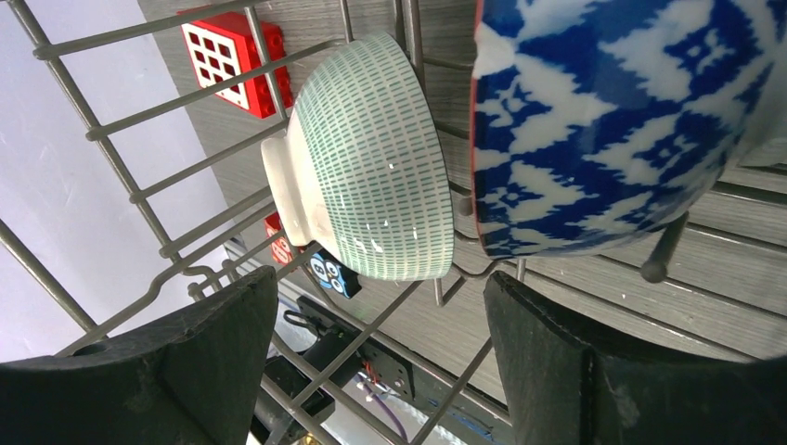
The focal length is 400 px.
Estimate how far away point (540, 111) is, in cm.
6.4
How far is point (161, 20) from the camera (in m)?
0.156
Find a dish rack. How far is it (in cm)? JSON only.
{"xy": [50, 50], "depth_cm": 13.2}
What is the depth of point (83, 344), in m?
0.160
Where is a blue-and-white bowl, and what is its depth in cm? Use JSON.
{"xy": [618, 82], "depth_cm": 6.0}
